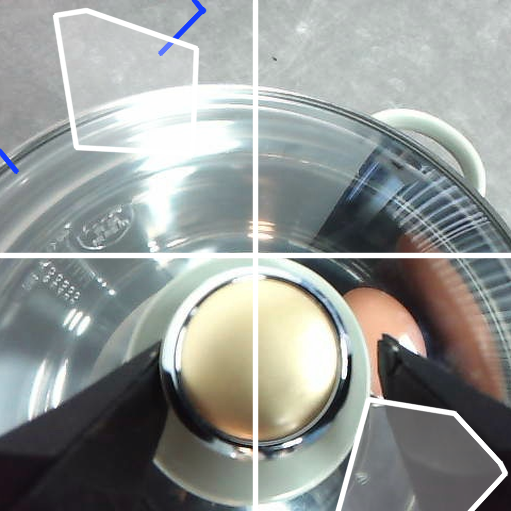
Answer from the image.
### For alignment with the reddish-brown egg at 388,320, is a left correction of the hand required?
No.

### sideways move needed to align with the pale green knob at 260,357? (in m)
0.004 m to the left.

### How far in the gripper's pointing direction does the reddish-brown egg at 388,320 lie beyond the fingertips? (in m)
Approx. 0.102 m.

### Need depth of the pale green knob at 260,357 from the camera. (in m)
Approx. 0.118 m.

